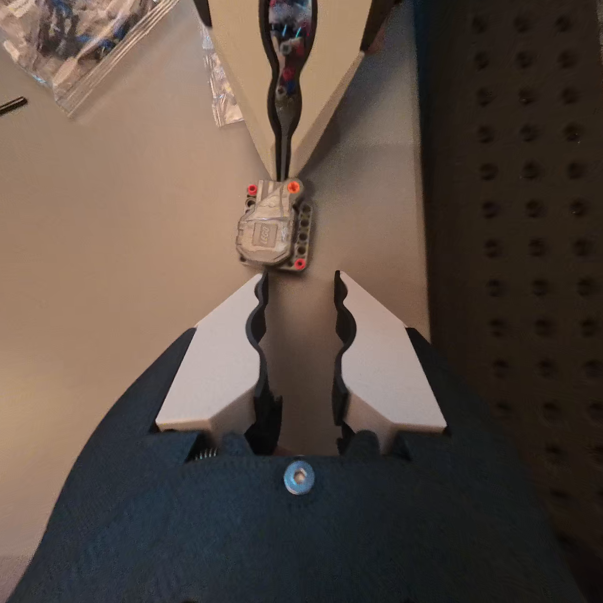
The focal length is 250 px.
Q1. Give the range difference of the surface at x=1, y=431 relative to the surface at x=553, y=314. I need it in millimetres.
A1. 22

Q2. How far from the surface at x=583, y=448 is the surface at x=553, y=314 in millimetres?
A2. 69

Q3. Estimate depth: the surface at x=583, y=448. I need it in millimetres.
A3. 129

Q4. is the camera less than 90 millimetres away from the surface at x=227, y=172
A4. no

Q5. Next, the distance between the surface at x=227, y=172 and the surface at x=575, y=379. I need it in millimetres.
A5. 230

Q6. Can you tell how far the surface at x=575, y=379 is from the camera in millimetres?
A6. 131

